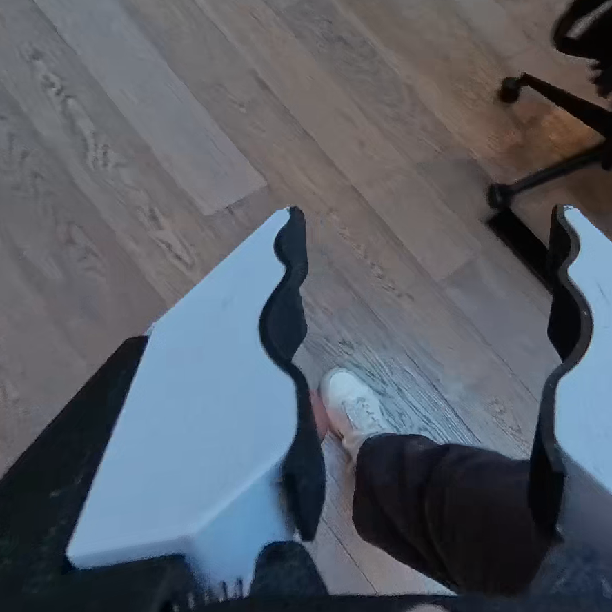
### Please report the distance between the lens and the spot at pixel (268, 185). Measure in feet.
4.4 ft

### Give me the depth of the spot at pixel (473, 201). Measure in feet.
4.4 ft

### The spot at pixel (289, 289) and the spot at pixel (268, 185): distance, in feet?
4.1 ft

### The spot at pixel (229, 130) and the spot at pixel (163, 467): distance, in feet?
4.5 ft

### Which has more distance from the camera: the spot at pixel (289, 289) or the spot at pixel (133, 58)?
The spot at pixel (133, 58)

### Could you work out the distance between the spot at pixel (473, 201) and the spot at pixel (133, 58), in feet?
3.0 ft

